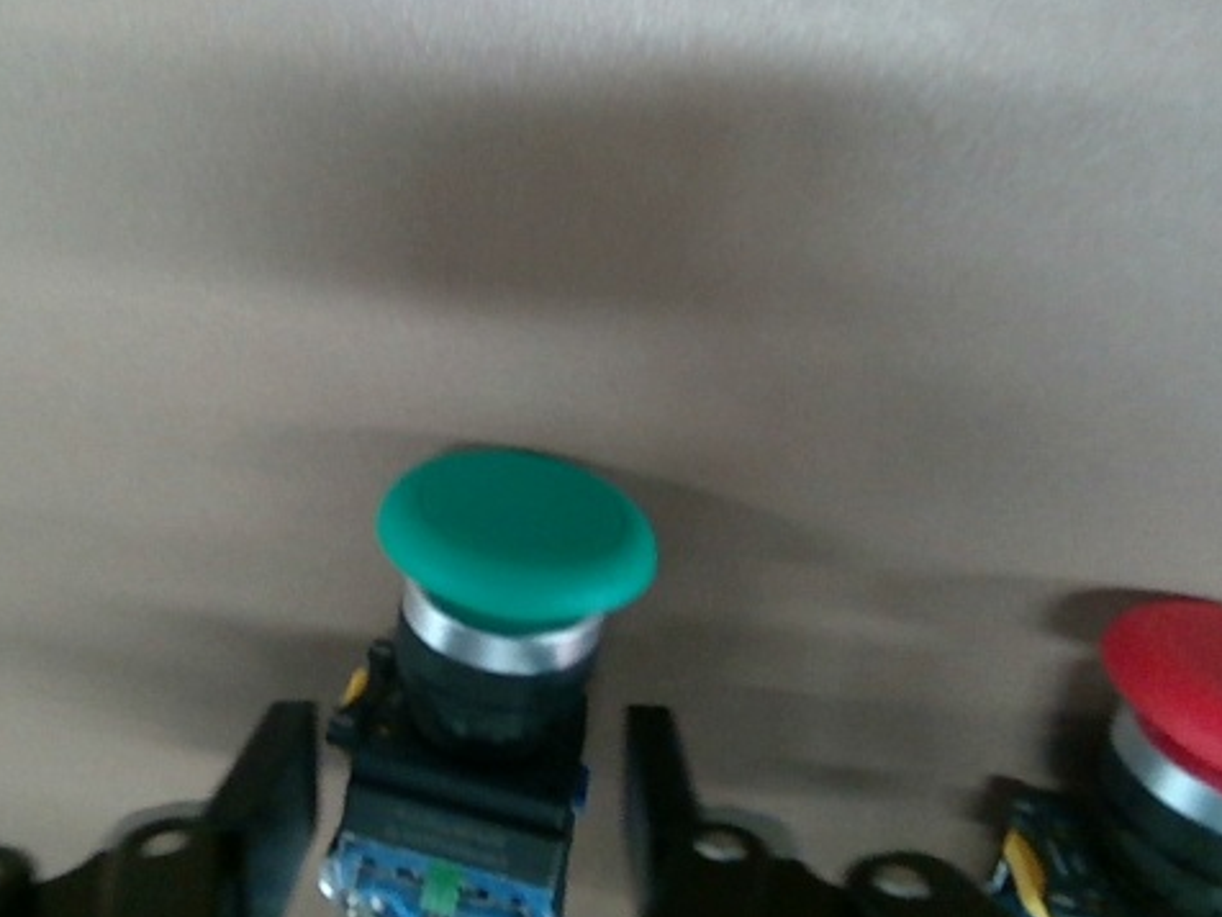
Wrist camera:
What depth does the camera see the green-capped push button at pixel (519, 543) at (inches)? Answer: 5.2 in
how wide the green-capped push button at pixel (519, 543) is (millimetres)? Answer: 37 mm
